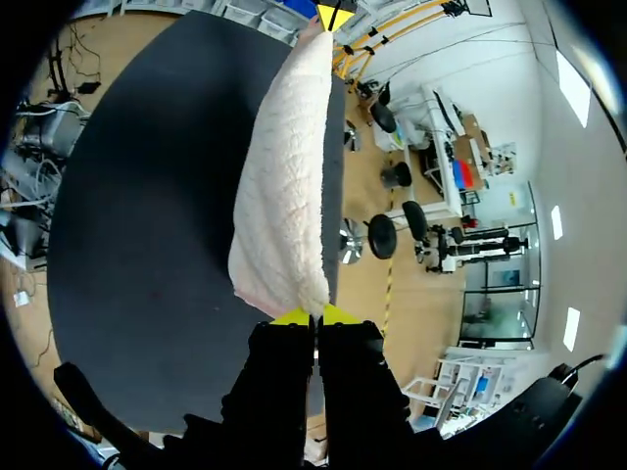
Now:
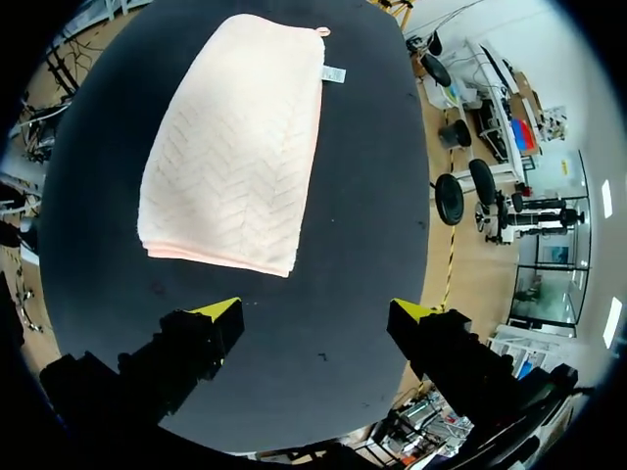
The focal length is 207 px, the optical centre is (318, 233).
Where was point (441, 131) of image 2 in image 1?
[383, 172]
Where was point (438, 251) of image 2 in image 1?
[375, 282]
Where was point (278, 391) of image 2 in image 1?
[232, 377]
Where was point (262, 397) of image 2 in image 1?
[221, 381]
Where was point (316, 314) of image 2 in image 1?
[255, 322]
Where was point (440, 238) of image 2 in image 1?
[377, 270]
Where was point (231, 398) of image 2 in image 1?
[200, 382]
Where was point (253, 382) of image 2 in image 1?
[215, 369]
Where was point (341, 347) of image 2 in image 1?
hidden
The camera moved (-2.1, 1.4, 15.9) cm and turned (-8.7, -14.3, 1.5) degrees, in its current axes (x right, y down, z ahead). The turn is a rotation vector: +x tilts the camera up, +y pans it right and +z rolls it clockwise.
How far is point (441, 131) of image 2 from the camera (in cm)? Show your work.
In image 1: (383, 172)
Lens distortion: too large to triangulate
Depth ≈ 141.6 cm
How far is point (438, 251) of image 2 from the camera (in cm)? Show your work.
In image 1: (375, 282)
Lens distortion: too large to triangulate
Depth ≈ 142.2 cm
